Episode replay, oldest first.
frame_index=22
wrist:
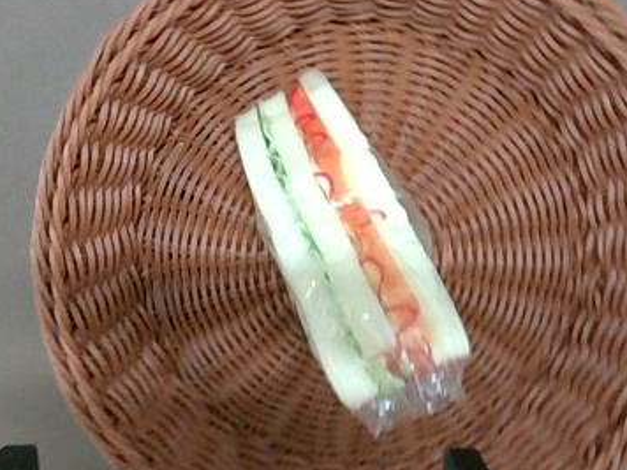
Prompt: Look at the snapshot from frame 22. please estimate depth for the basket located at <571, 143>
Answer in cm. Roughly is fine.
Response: about 32 cm

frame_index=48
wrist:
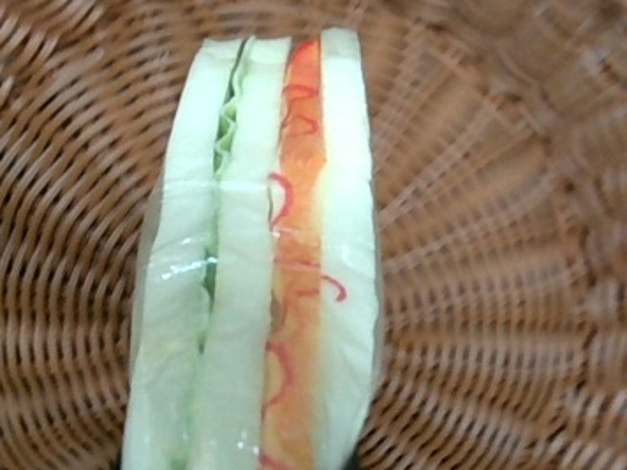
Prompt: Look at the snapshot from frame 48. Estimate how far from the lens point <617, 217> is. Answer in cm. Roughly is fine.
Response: about 22 cm

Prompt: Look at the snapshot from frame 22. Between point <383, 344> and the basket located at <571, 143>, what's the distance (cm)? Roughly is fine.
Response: about 16 cm

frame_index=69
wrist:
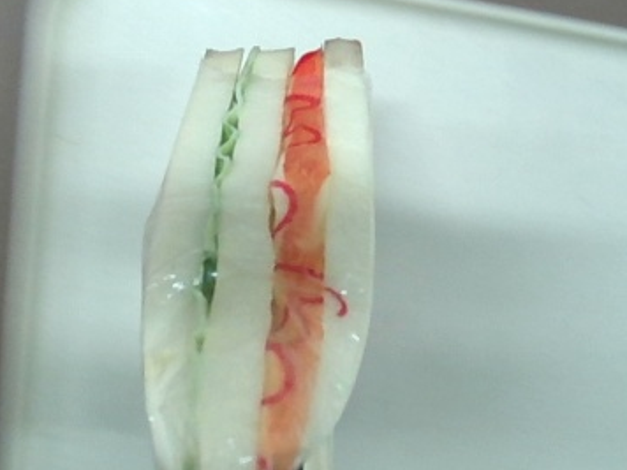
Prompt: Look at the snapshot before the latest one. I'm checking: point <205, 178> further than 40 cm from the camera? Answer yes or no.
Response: no

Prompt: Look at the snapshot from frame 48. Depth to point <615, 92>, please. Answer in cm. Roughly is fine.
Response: about 20 cm

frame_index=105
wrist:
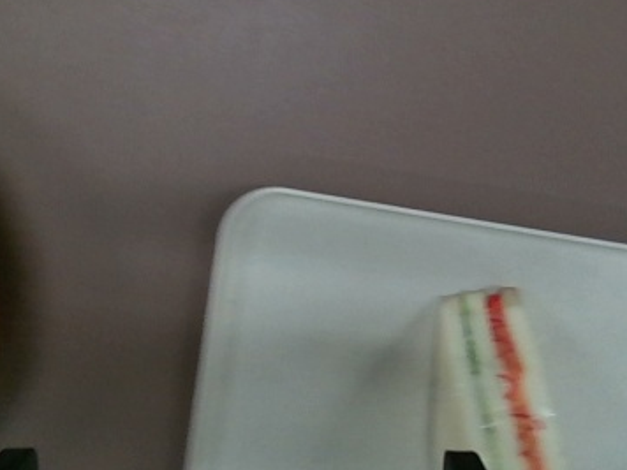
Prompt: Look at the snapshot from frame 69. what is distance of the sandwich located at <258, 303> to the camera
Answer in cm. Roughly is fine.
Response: about 14 cm

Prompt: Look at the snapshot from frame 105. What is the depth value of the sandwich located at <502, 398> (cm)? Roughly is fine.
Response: about 39 cm

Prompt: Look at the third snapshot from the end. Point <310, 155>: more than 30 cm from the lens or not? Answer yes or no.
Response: no

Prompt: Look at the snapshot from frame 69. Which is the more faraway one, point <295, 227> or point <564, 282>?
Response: point <564, 282>

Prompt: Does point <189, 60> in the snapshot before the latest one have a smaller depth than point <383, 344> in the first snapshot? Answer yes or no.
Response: no

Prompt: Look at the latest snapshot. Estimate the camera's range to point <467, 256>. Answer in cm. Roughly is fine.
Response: about 42 cm

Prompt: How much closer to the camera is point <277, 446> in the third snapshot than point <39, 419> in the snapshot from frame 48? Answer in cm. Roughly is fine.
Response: 10 cm

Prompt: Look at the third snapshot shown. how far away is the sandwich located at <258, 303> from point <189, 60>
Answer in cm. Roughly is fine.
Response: about 16 cm

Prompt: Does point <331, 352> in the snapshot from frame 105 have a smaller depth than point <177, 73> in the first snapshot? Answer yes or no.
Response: no

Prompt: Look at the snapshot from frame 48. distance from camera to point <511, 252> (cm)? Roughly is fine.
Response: about 23 cm

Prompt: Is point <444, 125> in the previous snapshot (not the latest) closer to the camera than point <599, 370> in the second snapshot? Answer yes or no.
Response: no

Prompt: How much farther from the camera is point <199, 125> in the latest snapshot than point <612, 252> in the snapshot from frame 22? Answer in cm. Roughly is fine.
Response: 8 cm

